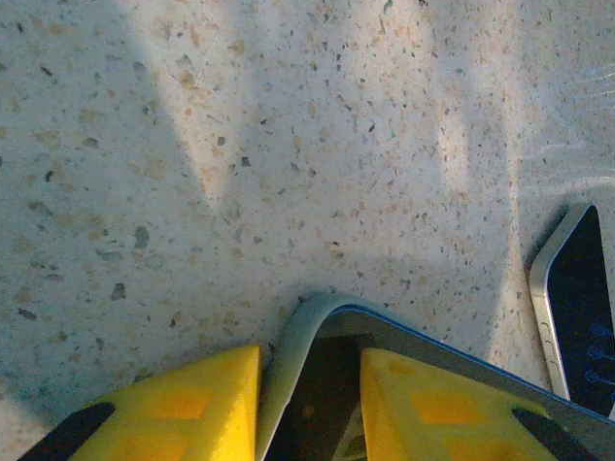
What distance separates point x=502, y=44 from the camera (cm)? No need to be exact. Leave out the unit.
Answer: 16
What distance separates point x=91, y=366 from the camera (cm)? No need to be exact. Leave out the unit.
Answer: 7
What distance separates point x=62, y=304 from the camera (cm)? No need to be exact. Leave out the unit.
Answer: 7
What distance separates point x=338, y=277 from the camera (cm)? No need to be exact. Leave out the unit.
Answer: 11
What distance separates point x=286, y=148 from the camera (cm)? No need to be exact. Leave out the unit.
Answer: 10
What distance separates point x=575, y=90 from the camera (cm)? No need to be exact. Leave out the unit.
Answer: 21
